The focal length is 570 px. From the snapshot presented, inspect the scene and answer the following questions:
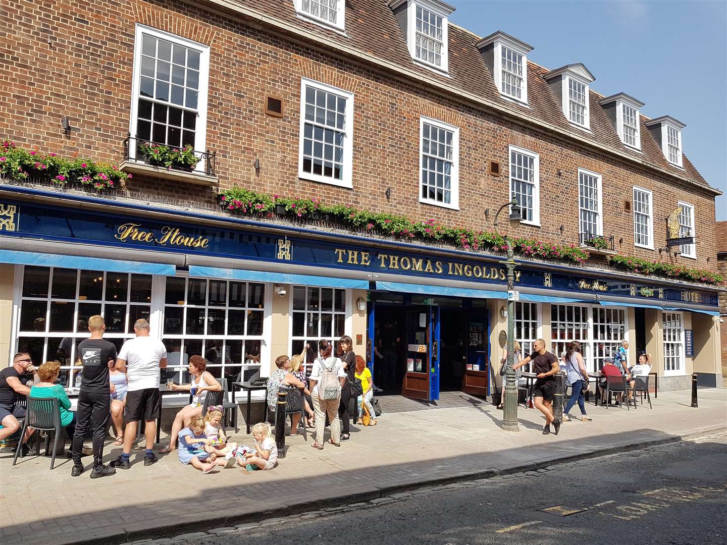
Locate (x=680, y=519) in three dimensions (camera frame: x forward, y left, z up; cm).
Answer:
(602, -338, -263)

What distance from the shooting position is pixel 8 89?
8812 mm

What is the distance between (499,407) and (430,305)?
306cm

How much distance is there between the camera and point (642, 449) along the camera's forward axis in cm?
1029

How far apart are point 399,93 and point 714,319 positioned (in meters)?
16.9

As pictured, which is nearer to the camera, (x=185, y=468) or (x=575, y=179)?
(x=185, y=468)

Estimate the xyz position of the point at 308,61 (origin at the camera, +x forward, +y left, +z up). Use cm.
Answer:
(1224, 119, 458)

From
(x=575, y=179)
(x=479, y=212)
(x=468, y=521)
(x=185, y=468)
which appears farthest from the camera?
(x=575, y=179)

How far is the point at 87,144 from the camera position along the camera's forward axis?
30.8 feet

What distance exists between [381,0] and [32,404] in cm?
1291

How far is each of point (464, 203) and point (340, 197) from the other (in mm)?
3975

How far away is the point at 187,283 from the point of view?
10438mm

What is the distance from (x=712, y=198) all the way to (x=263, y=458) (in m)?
23.8

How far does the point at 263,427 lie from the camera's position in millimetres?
7738

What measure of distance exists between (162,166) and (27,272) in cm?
276

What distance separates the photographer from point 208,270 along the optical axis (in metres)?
10.1

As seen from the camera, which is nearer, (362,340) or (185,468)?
(185,468)

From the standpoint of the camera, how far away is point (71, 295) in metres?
9.29

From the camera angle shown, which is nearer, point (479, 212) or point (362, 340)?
point (362, 340)

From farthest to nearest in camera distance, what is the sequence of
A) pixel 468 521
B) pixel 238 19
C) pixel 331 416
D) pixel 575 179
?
pixel 575 179 → pixel 238 19 → pixel 331 416 → pixel 468 521

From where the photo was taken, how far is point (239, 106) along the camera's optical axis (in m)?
11.2

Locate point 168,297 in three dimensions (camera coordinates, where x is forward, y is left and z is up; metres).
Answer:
(10.24, 3.53, -0.46)

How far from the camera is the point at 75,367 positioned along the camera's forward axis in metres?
9.22
